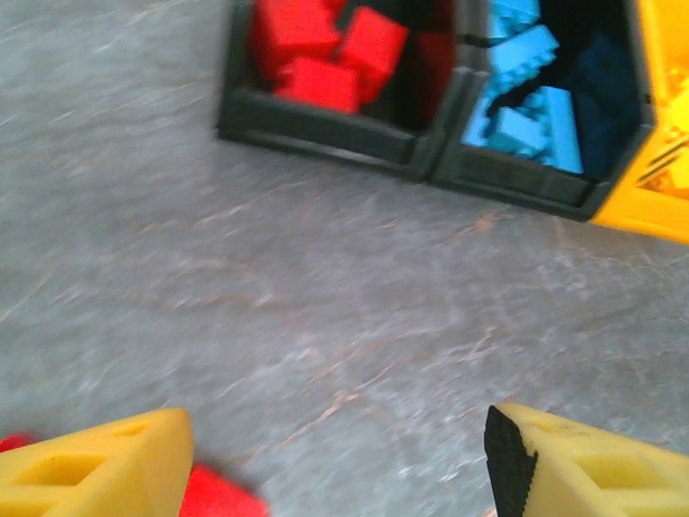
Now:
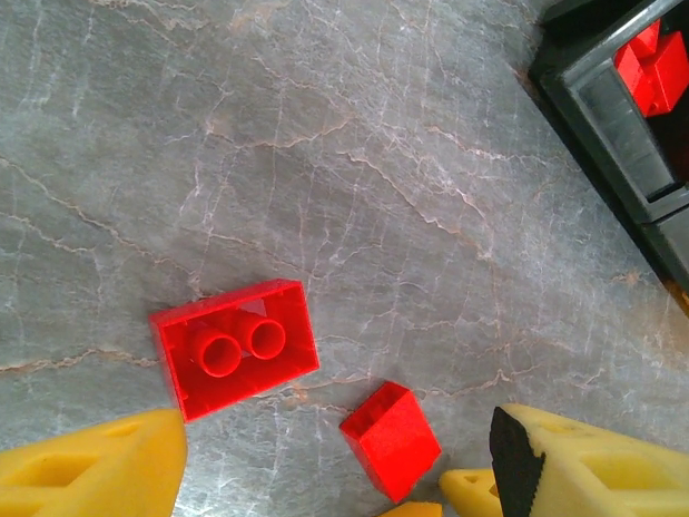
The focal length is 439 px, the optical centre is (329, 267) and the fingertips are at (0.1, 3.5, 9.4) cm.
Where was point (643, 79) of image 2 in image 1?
[332, 72]
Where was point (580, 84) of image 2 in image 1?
[249, 124]
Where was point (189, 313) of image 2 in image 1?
out of view
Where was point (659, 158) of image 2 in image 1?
[383, 126]
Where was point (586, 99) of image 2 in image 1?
[267, 130]
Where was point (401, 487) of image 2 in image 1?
out of view
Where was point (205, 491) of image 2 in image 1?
out of view
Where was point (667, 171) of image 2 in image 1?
[397, 130]
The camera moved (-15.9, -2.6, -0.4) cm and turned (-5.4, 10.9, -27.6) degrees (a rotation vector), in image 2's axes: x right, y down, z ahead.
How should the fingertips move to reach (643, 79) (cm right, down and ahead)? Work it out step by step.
Same point in image 1: (332, 72)
Lens distortion: small
With the camera's turn undone = (332, 72) rotated by (5.4, -10.9, 27.6) degrees = (354, 27)
Parallax in x = 354 - 643 = -289 px
Pixels from centre = 354 - 329 = 25 px
Depth = (focal length * move right - pixels from centre * move ahead) / parallax = (439 * (-15.9) - 25 * (-0.4)) / (-289) = (-6980.1 - (-10)) / (-289) = -6970.1 / (-289) = 24.1 cm
Right of the camera ~ 17.5 cm
Down from the camera ~ -10.4 cm
From the fingertips = (right, down, depth) - fingertips = (17.5, -10.4, 24.1) - (0.1, 3.5, 9.4) = (17.4, -13.9, 14.7) cm
Would closing now pinch that exact spot? no
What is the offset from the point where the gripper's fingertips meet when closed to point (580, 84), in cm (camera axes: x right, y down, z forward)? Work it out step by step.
Same point in image 1: (249, 124)
Lens distortion: small
With the camera's turn undone = (249, 124) rotated by (5.4, -10.9, 27.6) degrees = (251, 28)
Parallax in x = 251 - 580 = -329 px
Pixels from centre = 251 - 329 = -78 px
Depth = (focal length * move right - pixels from centre * move ahead) / parallax = (439 * (-15.9) - (-78) * (-0.4)) / (-329) = (-6980.1 - 31.2) / (-329) = -7011.3 / (-329) = 21.3 cm
Right of the camera ~ 12.3 cm
Down from the camera ~ -9.0 cm
From the fingertips = (right, down, depth) - fingertips = (12.3, -9.0, 21.3) - (0.1, 3.5, 9.4) = (12.2, -12.5, 11.9) cm
Would closing now pinch that exact spot? no
